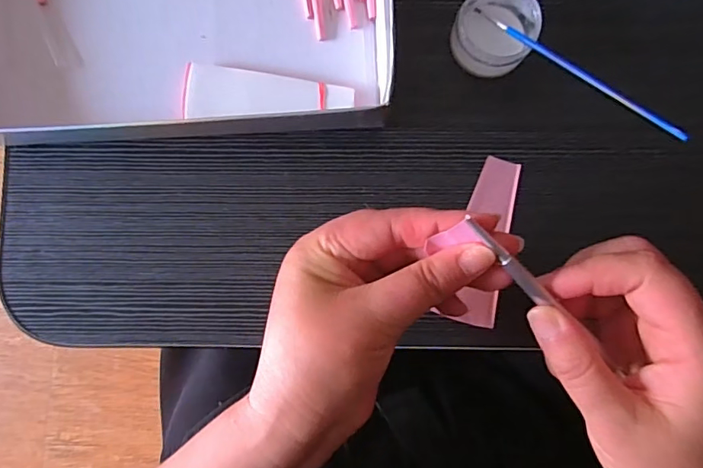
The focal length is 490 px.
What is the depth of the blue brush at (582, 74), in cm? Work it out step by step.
Edges: (476, 11), (688, 141)
Actual size across the line of sight ≈ 14.3 cm
Size in the image = √((688 − 476)² + (141 − 11)²) = 249 px
Depth = focal length × actual size ÷ size in the image = 490 × 14.3 ÷ 249 = 28.1 cm
